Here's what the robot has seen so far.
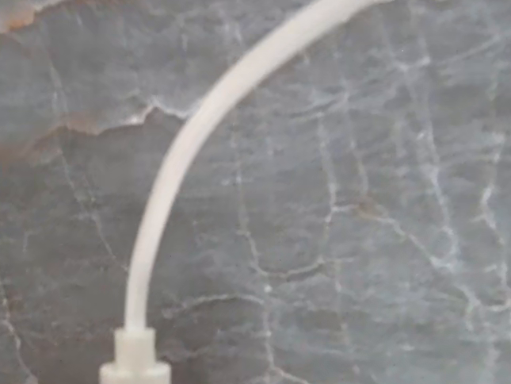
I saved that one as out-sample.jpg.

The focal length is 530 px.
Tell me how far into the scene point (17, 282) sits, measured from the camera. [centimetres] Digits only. 8.0
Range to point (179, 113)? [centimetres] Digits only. 9.0
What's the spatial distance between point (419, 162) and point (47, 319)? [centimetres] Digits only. 6.8
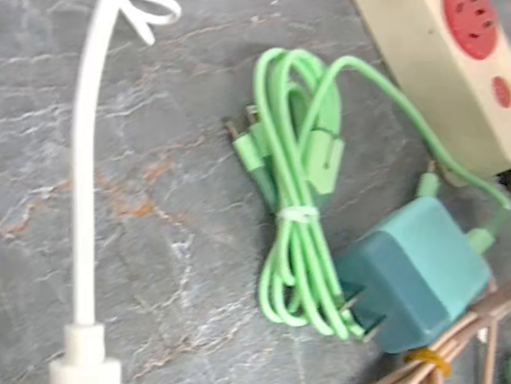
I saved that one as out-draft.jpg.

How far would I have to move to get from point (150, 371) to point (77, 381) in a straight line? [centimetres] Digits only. 9.7
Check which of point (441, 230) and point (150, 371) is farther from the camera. point (441, 230)
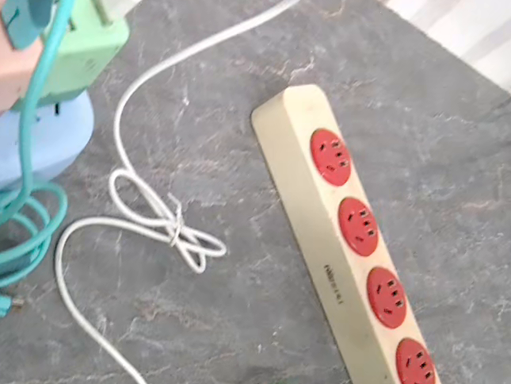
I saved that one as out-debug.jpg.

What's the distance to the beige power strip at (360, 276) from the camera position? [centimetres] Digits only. 35.1
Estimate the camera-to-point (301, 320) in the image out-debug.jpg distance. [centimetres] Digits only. 34.3
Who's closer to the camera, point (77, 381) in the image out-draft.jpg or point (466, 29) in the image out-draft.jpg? point (77, 381) in the image out-draft.jpg
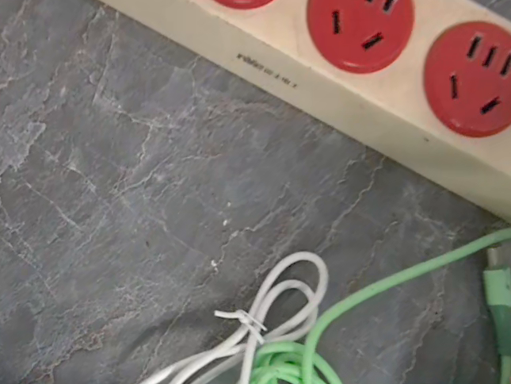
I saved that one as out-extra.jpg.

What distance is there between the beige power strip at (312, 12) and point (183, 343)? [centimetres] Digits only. 11.6
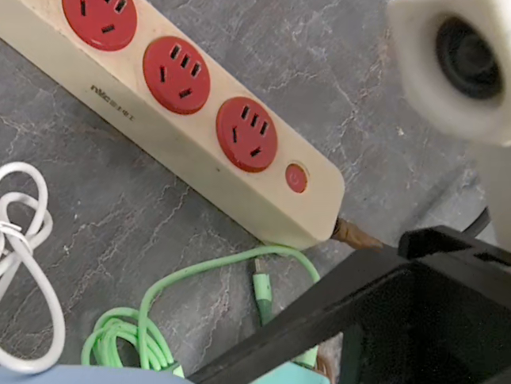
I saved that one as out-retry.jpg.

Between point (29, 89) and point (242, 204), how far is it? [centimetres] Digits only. 11.8
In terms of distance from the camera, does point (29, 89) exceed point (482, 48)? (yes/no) Yes.
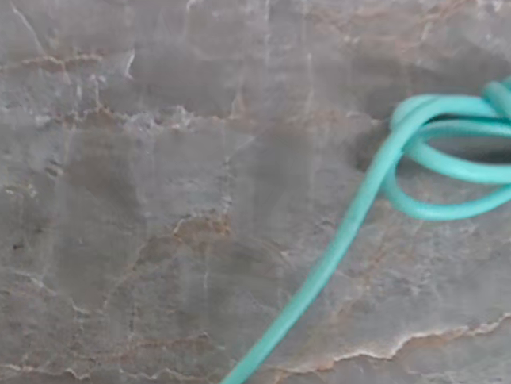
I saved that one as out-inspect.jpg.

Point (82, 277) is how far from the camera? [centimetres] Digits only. 11.9
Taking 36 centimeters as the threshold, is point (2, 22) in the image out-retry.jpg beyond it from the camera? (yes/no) No.
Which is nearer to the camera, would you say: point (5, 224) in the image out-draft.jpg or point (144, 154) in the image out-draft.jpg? point (5, 224) in the image out-draft.jpg
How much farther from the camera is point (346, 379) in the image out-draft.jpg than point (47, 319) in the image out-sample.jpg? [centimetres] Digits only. 14.3
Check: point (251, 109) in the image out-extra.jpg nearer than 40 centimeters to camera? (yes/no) Yes.
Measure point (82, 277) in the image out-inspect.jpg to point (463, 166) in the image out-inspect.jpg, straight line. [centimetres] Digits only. 9.2
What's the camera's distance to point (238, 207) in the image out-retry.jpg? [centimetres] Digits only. 28.5
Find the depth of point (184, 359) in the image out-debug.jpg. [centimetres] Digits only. 26.7
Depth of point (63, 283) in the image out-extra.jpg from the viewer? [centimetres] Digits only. 18.7
